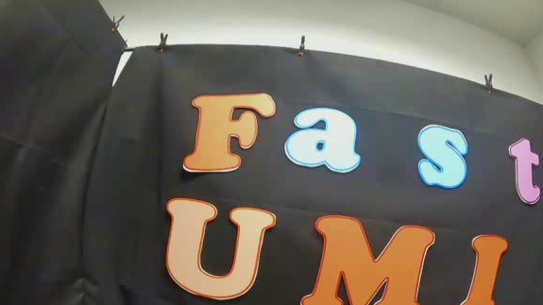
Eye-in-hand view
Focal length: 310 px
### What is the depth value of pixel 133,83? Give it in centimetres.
Roughly 99.6 cm.

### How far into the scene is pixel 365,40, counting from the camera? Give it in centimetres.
Roughly 215.5 cm.

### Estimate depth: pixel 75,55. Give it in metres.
Roughly 0.768 m.

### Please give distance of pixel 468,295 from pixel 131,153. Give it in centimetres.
Roughly 117.1 cm.

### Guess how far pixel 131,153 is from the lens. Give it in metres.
Roughly 0.898 m.

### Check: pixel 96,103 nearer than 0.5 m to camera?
No.

